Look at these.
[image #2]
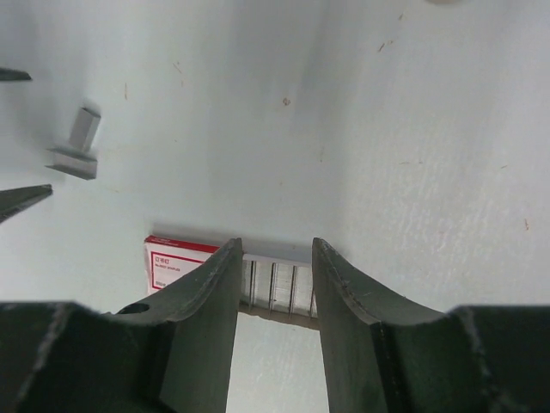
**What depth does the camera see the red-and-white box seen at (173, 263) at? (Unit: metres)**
0.220 metres

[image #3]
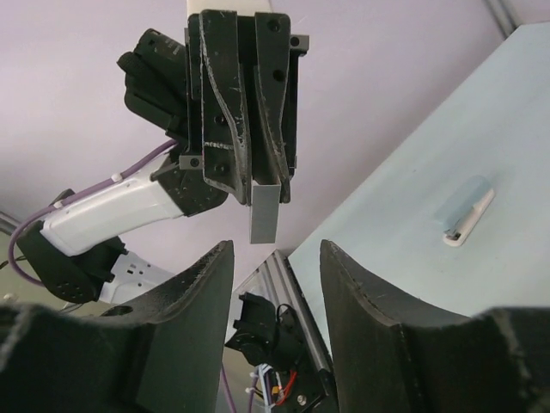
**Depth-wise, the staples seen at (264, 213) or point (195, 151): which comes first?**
the staples seen at (264, 213)

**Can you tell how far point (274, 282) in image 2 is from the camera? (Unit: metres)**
0.215 metres

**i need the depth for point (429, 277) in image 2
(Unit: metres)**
0.192 metres

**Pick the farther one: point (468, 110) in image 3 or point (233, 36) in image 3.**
point (468, 110) in image 3

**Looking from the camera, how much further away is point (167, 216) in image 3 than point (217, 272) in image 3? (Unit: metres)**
0.248 metres

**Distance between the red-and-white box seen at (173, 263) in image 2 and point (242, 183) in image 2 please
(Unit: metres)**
0.070 metres

